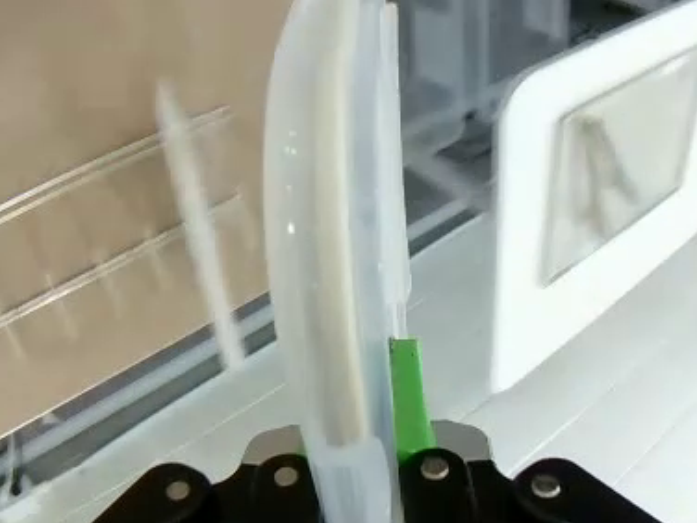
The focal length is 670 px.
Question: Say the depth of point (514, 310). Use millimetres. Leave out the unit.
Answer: 1030

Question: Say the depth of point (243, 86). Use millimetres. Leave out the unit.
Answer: 542

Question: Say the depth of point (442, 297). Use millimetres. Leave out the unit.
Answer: 2073

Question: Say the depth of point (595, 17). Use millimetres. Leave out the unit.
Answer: 1877

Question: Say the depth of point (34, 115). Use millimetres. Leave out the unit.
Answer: 458

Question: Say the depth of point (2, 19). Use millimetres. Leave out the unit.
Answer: 408

